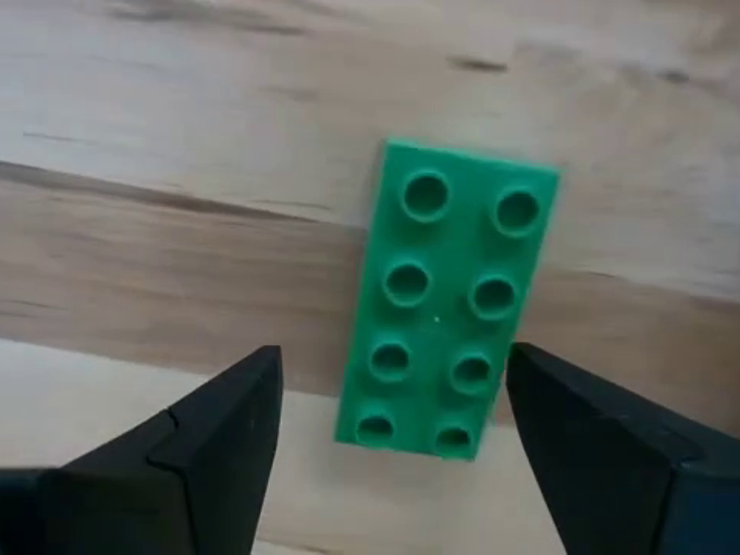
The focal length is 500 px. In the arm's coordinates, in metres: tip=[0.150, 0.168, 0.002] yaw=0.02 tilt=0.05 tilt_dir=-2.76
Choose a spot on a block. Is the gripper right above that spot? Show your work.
Block: at (464, 202)
Spot straight below the gripper: (402, 363)
Gap right in the image ≈ 0.011 m
Gap up in the image ≈ 0.036 m
Image right, in the arm's axes = (cos(yaw), sin(yaw)) = (cos(0.02), sin(0.02)) = (1.000, 0.020)
Image up, in the arm's axes = (-sin(yaw), cos(yaw)) = (-0.020, 1.000)
Move = gap right * image right + gap up * image up = 0.011 * (1.000, 0.020) + 0.036 * (-0.020, 1.000) = (0.010, 0.036) m
New position = tip + move = (0.150, 0.168) + (0.010, 0.036) = (0.160, 0.204) m
Length of the move = sqrt(0.010^2 + 0.036^2) = 0.037 m
Lined up (within 0.02 m)? 0.037 >= 0.02, so no
